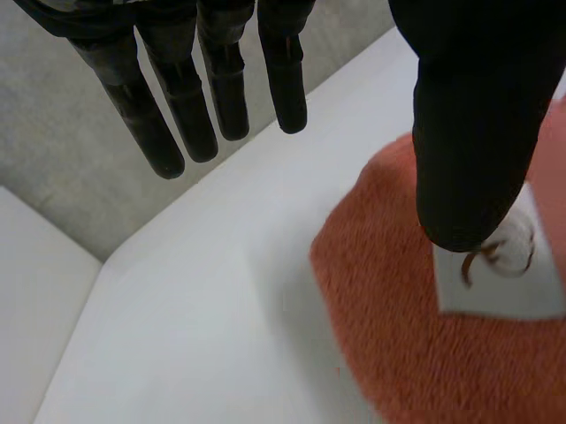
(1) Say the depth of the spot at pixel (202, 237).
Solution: Depth: 40.7 cm.
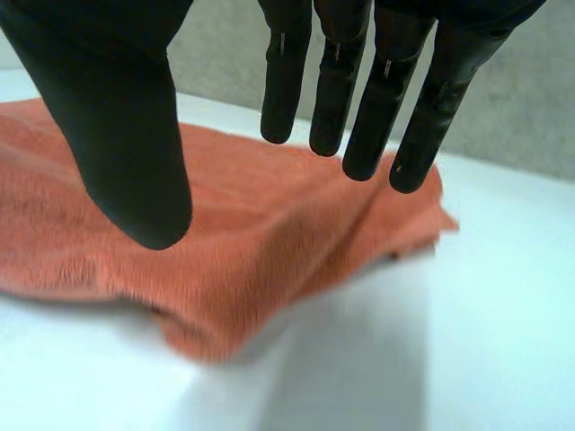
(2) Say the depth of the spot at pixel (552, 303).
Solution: Depth: 27.4 cm.
